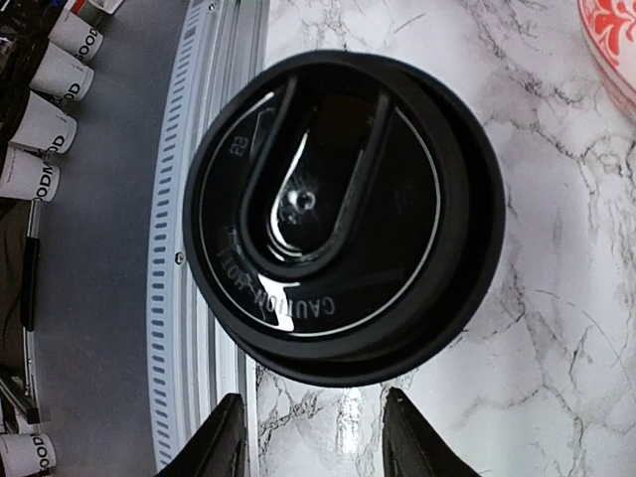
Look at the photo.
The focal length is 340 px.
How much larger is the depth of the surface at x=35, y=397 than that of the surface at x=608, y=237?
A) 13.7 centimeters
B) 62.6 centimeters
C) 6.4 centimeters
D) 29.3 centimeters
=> D
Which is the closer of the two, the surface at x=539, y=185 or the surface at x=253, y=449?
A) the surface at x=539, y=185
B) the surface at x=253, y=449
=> A
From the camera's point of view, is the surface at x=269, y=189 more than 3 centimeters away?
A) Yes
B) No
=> A
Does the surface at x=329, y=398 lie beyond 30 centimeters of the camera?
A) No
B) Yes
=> A
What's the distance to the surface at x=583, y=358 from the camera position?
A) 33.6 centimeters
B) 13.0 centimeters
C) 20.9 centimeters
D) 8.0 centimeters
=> B
